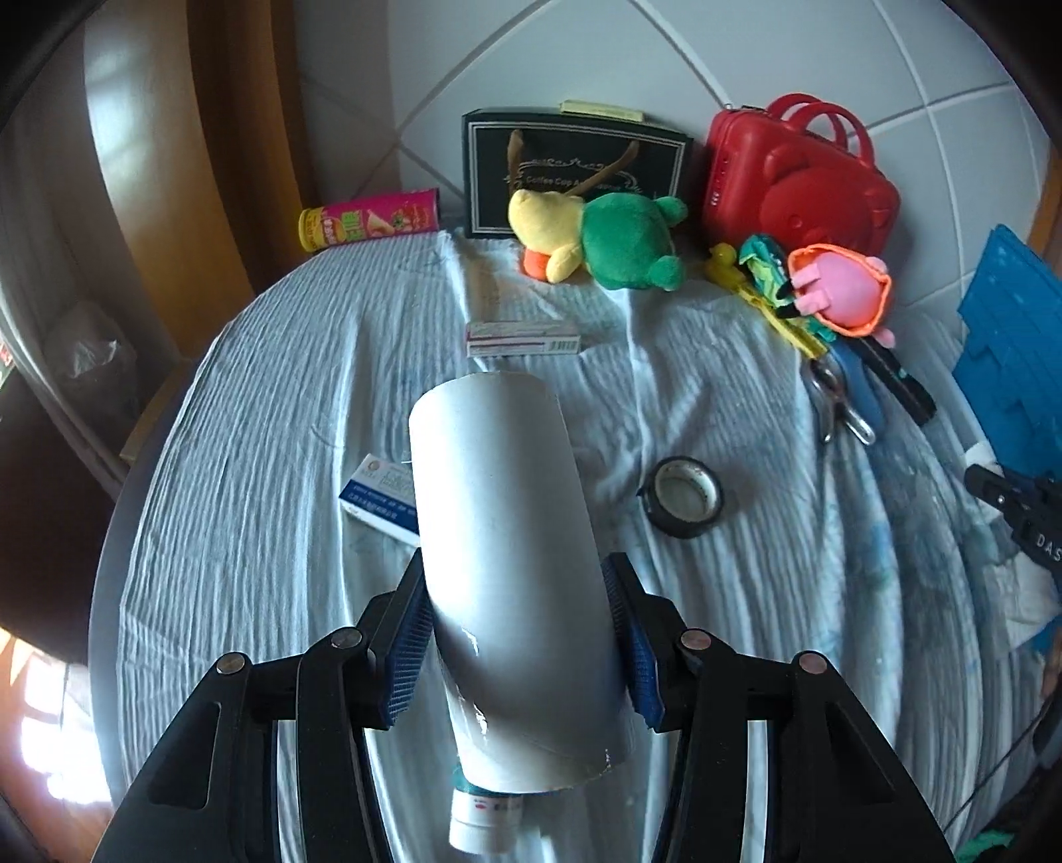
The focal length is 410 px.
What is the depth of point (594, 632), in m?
0.086
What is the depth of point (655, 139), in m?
0.348
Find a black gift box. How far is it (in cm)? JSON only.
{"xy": [565, 148], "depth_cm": 37.5}
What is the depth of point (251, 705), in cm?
5.3
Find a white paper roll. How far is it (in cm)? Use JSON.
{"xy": [539, 714], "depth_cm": 7.5}
